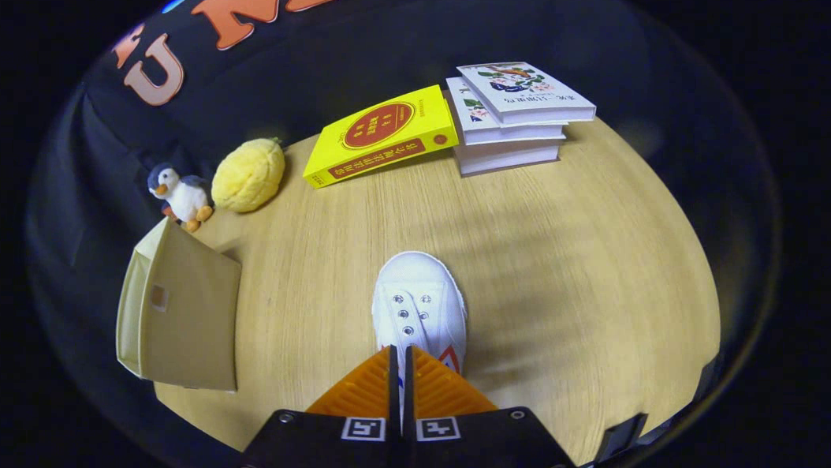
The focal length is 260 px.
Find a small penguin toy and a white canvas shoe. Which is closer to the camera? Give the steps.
Small penguin toy: pixel (180, 196), depth ≈ 47.6 cm
White canvas shoe: pixel (419, 305), depth ≈ 22.0 cm
Comparison: 22.0 < 47.6
Closer: white canvas shoe
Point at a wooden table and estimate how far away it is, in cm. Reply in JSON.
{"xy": [581, 266], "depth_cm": 23.0}
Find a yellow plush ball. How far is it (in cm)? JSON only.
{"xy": [249, 175], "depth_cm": 40.2}
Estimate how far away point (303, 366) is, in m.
0.27
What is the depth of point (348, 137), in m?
0.42
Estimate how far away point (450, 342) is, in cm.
20.0
